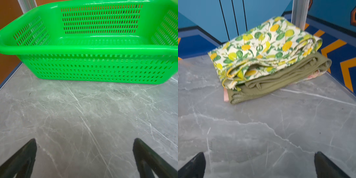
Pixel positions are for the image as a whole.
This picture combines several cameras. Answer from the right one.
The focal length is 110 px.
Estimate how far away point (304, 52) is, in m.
0.225
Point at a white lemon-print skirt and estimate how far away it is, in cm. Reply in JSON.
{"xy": [264, 49], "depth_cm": 26.3}
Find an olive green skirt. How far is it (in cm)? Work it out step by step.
Position in the image: (277, 79)
Edges: (229, 101), (328, 58)
Size in pixels = √((328 − 229)² + (101 − 58)²) = 108 px
True size ≈ 22.5 cm
Distance from the camera = focal length × true size / size in pixels = 110 × 22.5 / 108 = 22.9 cm
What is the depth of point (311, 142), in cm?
16.7
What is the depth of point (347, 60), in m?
0.281
